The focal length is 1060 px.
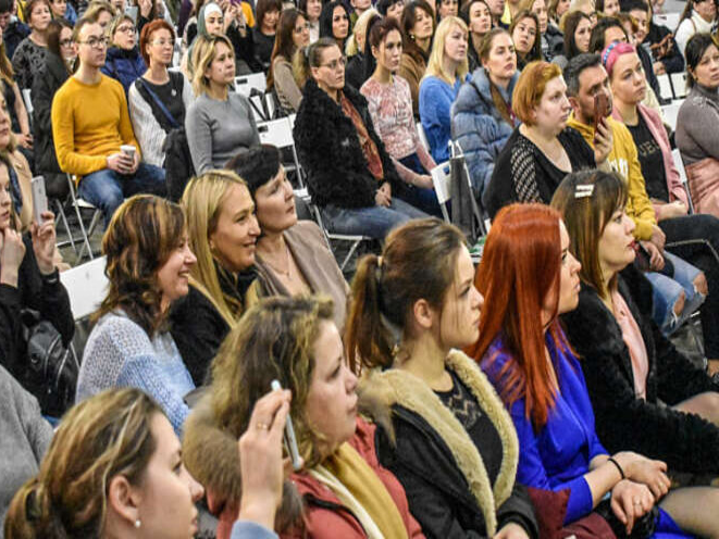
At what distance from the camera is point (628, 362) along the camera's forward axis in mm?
2878

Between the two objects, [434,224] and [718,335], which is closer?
[434,224]

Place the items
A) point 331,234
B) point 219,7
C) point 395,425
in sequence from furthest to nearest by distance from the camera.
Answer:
point 219,7 → point 331,234 → point 395,425

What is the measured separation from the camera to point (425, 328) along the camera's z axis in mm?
2263

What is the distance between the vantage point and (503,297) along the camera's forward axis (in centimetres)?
248

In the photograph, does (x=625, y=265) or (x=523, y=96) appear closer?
(x=625, y=265)

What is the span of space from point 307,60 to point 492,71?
986mm

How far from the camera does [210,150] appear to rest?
4.90 meters

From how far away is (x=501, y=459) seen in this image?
89.6 inches

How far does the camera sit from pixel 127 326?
8.04 ft

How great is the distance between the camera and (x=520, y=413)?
243cm

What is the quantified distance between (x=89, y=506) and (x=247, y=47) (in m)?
6.39

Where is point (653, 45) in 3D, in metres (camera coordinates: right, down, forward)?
(2.28, -1.74, 8.21)

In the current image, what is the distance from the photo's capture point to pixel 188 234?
9.56ft

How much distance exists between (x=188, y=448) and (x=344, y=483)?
307 millimetres

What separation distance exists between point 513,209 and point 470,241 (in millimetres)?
2251

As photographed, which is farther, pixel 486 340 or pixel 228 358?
pixel 486 340

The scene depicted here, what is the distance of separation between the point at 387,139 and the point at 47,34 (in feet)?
6.52

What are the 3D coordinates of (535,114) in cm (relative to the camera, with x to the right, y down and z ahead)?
(69, -61, 414)

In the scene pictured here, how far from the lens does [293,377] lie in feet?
5.75

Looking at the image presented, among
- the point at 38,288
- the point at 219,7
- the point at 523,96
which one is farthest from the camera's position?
the point at 219,7

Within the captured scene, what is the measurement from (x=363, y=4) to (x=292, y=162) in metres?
2.78

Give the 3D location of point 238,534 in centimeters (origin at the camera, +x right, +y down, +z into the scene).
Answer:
(-17, 38, 150)
